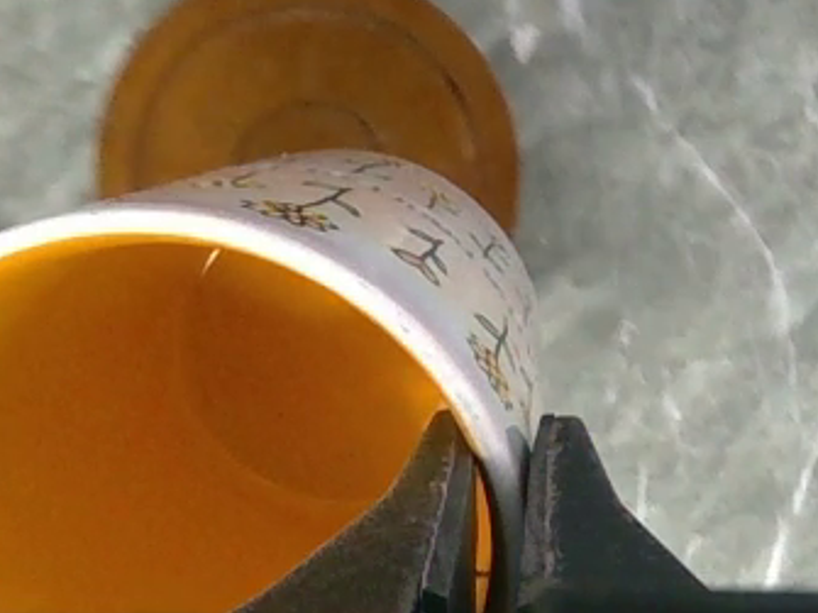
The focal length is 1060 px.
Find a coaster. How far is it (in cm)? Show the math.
Pixel: (299, 59)
Opposite edges: (122, 71), (506, 104)
Span in pixels = √((506 − 122)² + (104 − 71)²) = 385 px
Actual span ≈ 9.9 cm
Distance from the camera = focal length × actual span / span in pixels = 1060 × 9.9 / 385 = 27.3 cm
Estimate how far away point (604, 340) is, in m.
0.302
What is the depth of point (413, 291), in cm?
13.0
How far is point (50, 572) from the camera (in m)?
0.159
